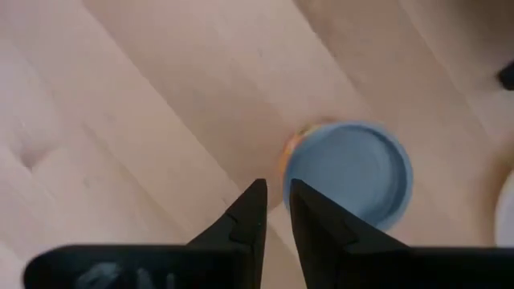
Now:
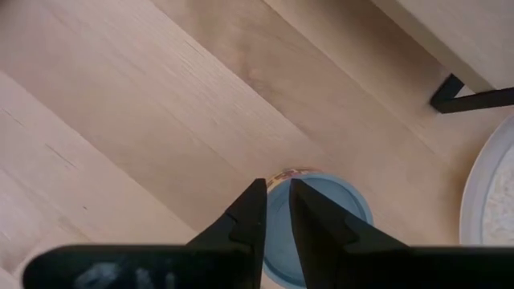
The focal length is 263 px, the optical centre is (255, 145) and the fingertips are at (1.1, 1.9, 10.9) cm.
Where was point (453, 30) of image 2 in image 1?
out of view
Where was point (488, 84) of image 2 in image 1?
out of view
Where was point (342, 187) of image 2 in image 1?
[381, 137]
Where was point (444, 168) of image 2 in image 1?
[491, 152]
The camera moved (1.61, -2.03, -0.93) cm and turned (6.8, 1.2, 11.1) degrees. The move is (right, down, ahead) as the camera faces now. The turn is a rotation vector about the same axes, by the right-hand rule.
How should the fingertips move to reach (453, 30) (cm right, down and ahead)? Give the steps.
Same point in image 1: out of view, so can't triangulate
Depth ≈ 12.3 cm
Right of the camera ≈ 9.4 cm
Down from the camera ≈ -5.5 cm
Offset = (right, down, depth) - fingertips = (9.4, -5.5, 12.3) - (1.1, 1.9, 10.9) = (8.3, -7.4, 1.4) cm
Between the fingers? no
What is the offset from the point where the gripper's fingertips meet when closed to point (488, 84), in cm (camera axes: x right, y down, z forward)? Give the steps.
Same point in image 1: out of view, so can't triangulate
Depth ≈ 13.2 cm
Right of the camera ≈ 11.9 cm
Down from the camera ≈ -3.1 cm
Offset = (right, down, depth) - fingertips = (11.9, -3.1, 13.2) - (1.1, 1.9, 10.9) = (10.8, -5.0, 2.3) cm
Between the fingers? no
